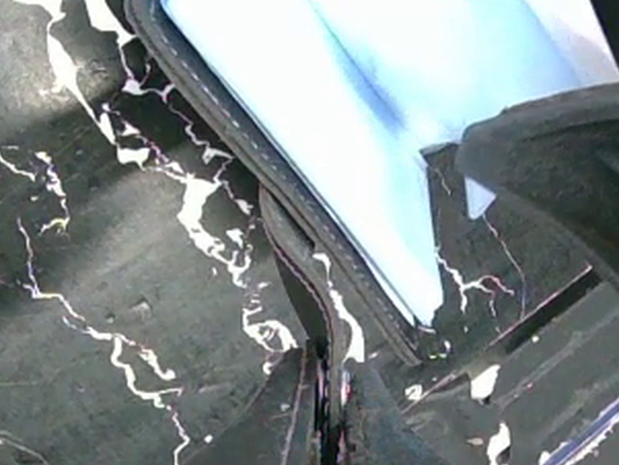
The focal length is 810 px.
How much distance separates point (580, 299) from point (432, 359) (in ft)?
0.237

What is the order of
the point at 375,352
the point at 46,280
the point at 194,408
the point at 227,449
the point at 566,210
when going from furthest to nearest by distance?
the point at 375,352, the point at 194,408, the point at 46,280, the point at 566,210, the point at 227,449

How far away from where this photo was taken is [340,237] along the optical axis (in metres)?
0.164

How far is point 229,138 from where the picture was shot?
0.151 metres

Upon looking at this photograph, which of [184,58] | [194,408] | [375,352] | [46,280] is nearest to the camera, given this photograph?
[184,58]

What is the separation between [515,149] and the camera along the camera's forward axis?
166 mm

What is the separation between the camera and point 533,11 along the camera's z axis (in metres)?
0.182

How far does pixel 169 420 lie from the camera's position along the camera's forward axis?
23.4 centimetres

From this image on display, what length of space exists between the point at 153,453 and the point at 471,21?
0.148 metres

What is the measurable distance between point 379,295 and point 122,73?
0.084 meters

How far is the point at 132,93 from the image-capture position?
0.202m

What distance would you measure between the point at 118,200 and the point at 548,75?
0.362 feet

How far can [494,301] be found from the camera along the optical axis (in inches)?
11.10

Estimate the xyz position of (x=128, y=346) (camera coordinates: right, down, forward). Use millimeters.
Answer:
(-49, 31, 221)

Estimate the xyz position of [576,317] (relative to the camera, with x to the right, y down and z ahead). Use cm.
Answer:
(10.5, 3.3, 31.0)

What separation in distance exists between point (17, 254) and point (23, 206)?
12mm

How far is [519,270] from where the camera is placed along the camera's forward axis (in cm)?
28.3

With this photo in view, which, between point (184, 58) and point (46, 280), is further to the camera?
point (46, 280)

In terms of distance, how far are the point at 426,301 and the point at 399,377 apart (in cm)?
9.6

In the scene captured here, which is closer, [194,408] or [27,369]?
[27,369]

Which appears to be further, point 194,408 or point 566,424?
point 566,424

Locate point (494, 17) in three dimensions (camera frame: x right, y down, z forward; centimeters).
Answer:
(4.1, -4.8, 18.1)

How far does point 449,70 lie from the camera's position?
0.184 metres
